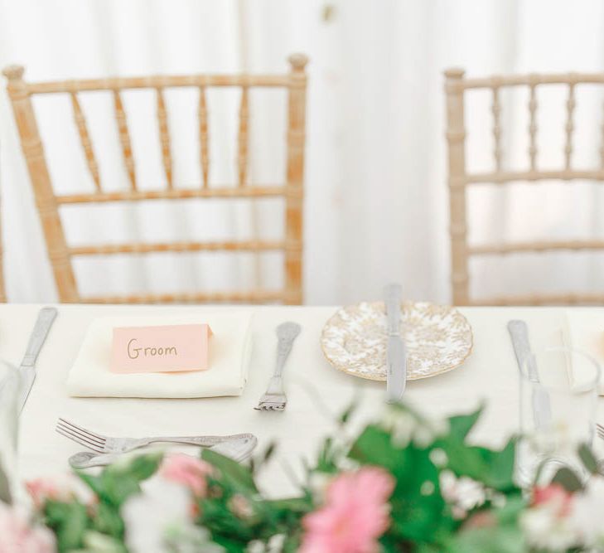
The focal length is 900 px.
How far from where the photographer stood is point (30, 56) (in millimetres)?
2104

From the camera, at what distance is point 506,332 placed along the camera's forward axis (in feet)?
4.01

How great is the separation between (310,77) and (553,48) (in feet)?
1.83

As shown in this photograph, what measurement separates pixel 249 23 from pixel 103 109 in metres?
0.40

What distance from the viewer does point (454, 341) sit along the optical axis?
46.6 inches

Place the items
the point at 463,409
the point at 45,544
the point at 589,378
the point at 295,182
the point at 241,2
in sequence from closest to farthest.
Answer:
the point at 45,544 → the point at 589,378 → the point at 463,409 → the point at 295,182 → the point at 241,2

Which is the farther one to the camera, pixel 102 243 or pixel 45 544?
pixel 102 243

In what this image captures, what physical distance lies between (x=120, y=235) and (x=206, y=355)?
1.22 meters

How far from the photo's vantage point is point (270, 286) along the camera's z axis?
7.73 ft

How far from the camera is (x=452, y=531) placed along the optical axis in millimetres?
561

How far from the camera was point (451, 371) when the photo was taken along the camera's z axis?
1.14 m

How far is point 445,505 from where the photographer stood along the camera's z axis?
0.56m

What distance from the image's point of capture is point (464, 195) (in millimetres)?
1579

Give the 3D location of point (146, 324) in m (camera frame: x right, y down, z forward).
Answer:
(-0.22, 0.07, 1.25)

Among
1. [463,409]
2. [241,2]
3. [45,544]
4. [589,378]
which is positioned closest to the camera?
[45,544]

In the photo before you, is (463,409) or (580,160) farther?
(580,160)

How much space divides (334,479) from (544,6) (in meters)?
1.72

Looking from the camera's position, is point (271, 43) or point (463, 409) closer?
point (463, 409)

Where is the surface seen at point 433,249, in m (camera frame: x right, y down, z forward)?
(0.33, -0.07, 2.27)

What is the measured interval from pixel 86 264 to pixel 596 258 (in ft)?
4.23

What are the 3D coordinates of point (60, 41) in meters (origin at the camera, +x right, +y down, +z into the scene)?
(-0.56, -0.55, 2.08)

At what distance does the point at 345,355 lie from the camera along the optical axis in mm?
1169

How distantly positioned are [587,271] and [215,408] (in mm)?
1410
